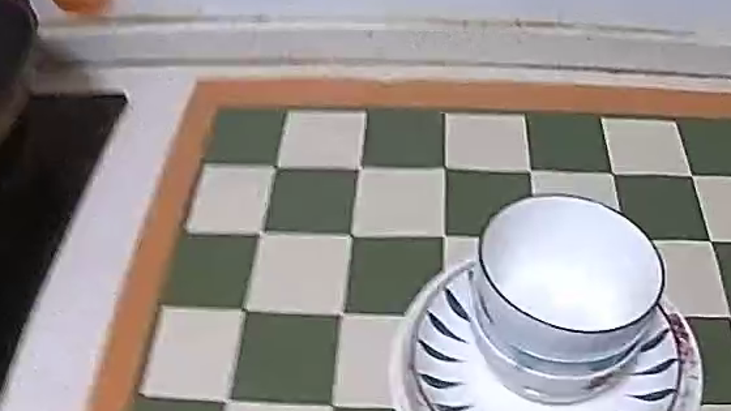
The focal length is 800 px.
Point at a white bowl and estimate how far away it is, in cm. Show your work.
Position in the image: (567, 277)
Opposite edges: (475, 272), (661, 293)
Apparent size = √((661 − 475)² + (293 − 272)²) = 187 px
Physical size ≈ 11.1 cm
Depth = focal length × physical size ÷ apparent size = 800 × 11.1 ÷ 187 = 47.5 cm
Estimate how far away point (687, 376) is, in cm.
51.3
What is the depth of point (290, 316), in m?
0.587
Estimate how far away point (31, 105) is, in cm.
74.8
